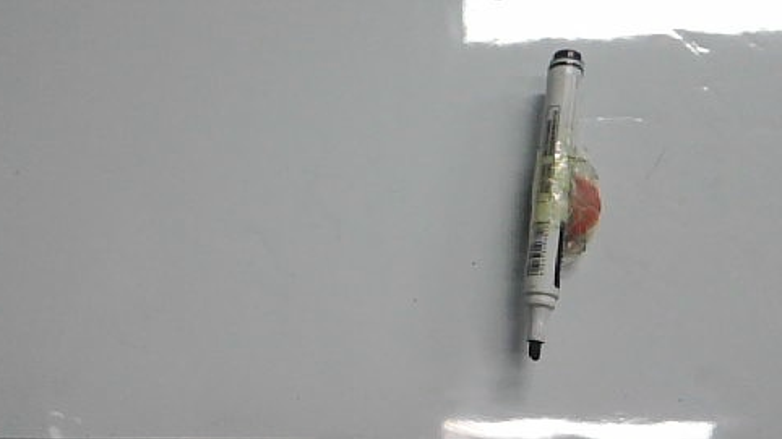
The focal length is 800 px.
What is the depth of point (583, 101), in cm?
36.5
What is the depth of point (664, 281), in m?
0.34
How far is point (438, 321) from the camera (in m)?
0.34
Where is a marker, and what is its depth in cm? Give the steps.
Position in the image: (552, 175)
Edges: (535, 360), (565, 50)
Size in the image = sqrt((565 - 535)^2 + (360 - 50)^2) = 311 px
True size ≈ 13.3 cm
Distance from the camera = focal length * true size / size in the image = 800 * 13.3 / 311 = 34.2 cm
